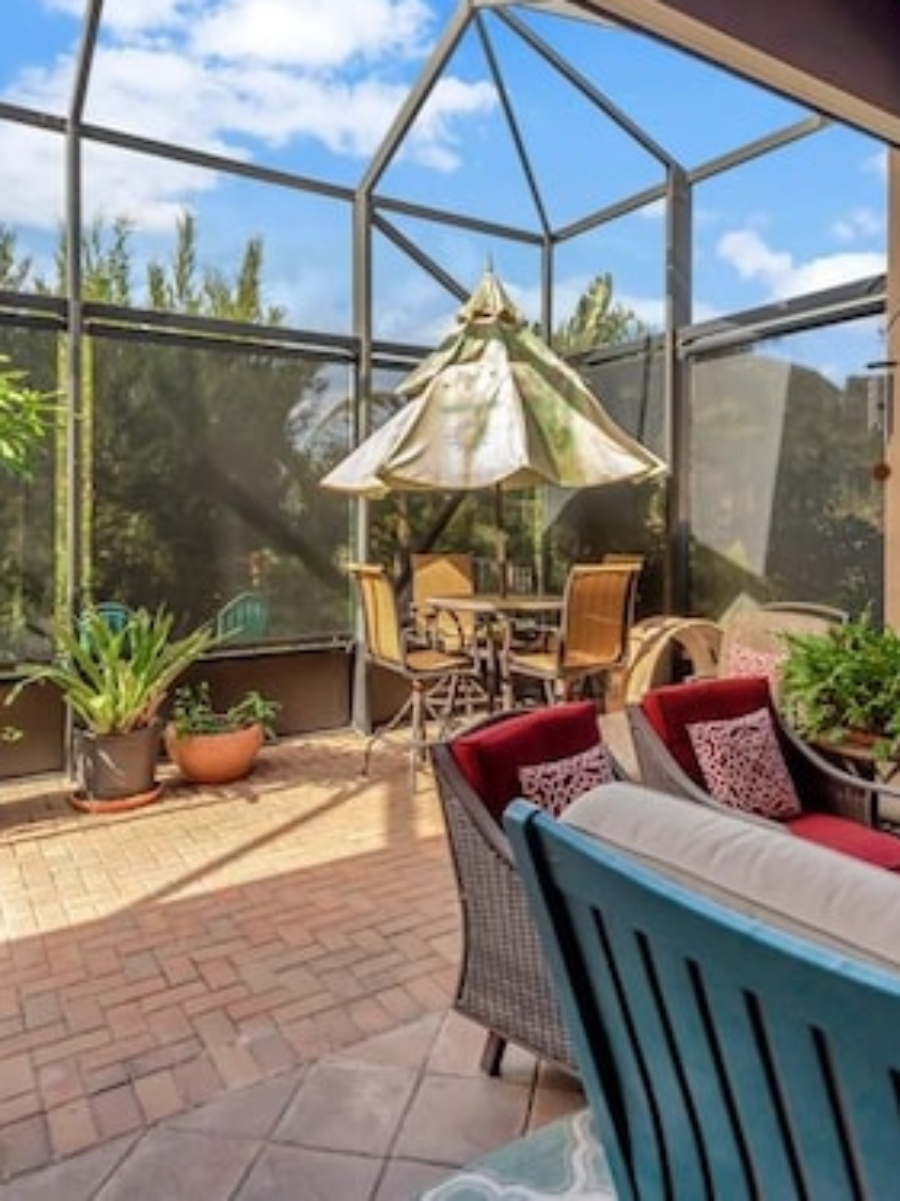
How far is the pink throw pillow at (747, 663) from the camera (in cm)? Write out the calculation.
Edges: (719, 659), (781, 665)
Physical size ≈ 29.9 cm
Size in pixels = √((781 - 719)² + (665 - 659)²) = 62 px
Focal length ≈ 880 px
Depth = focal length · physical size / size in pixels = 880 · 29.9 / 62 = 424.4 cm
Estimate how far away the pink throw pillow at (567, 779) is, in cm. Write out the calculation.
Edges: (522, 796), (613, 767)
Physical size ≈ 25.1 cm
Size in pixels = √((613 - 522)² + (796 - 767)²) = 96 px
Depth = focal length · physical size / size in pixels = 880 · 25.1 / 96 = 230.1 cm
